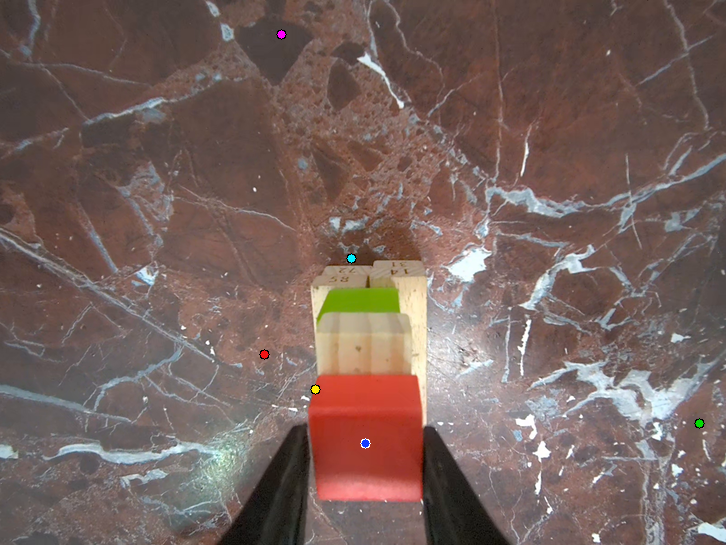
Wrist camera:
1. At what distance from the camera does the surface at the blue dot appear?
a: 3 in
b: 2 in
a: 3 in
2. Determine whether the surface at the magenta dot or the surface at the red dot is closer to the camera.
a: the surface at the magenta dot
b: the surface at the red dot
a: the surface at the magenta dot
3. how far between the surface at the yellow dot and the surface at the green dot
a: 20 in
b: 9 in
b: 9 in
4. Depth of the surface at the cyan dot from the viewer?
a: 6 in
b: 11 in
a: 6 in
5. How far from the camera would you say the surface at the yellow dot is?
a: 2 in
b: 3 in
b: 3 in
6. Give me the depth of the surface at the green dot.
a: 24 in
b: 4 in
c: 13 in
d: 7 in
d: 7 in
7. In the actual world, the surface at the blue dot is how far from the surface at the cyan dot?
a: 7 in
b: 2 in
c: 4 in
c: 4 in
